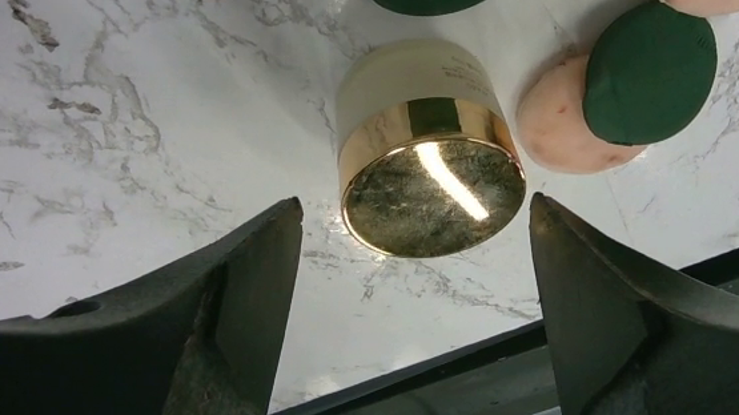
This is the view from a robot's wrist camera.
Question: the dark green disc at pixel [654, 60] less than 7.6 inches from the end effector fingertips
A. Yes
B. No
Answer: A

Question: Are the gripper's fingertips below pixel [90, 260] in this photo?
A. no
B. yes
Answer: A

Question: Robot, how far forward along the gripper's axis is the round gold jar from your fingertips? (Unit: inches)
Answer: 0.2 inches.

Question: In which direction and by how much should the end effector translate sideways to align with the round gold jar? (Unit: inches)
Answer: Right: 0.2 inches.

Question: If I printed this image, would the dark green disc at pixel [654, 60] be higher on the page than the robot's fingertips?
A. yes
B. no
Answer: A

